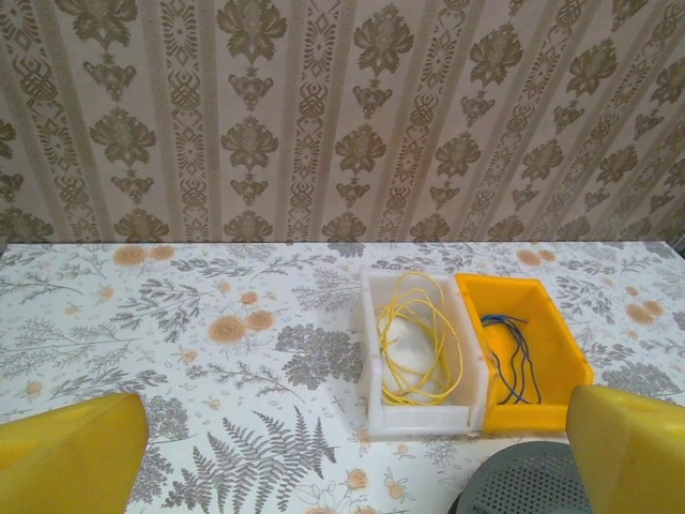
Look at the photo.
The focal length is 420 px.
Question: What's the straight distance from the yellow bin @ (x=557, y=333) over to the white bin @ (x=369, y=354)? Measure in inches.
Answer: 9.3 in

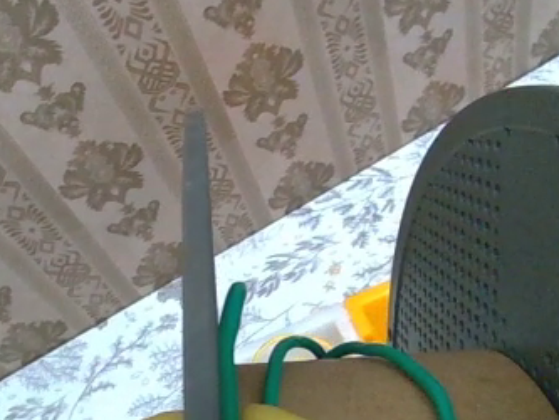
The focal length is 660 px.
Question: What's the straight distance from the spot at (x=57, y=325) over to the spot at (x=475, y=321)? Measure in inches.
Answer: 19.4 in

